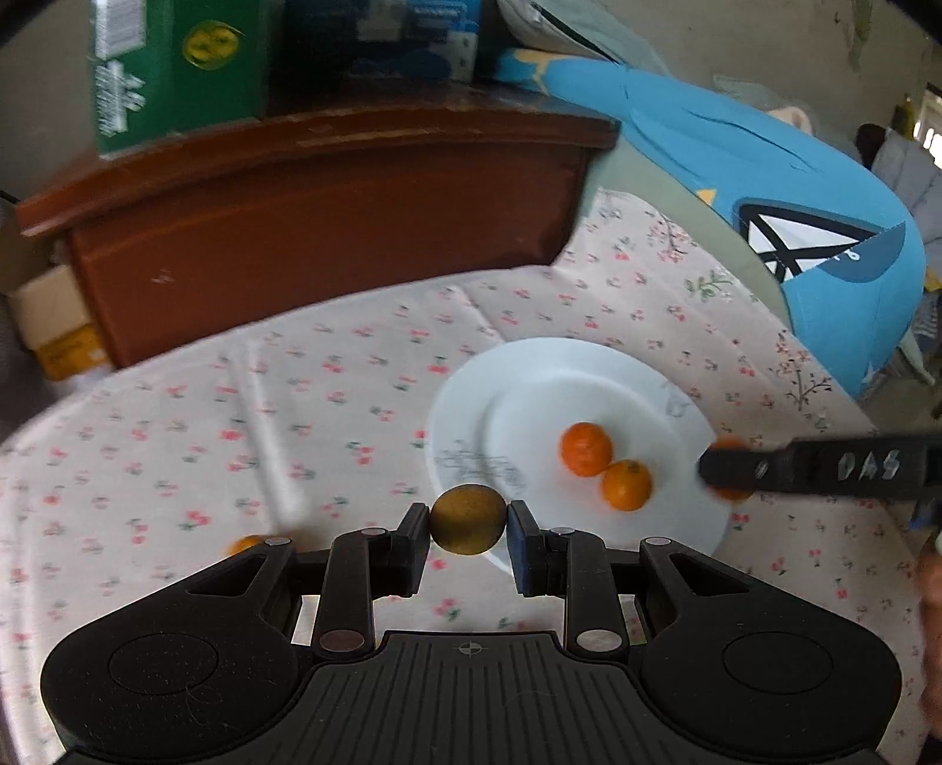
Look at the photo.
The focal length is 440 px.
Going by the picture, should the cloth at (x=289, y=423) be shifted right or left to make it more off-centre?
left
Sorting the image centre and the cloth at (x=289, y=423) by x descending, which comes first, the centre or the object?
the centre
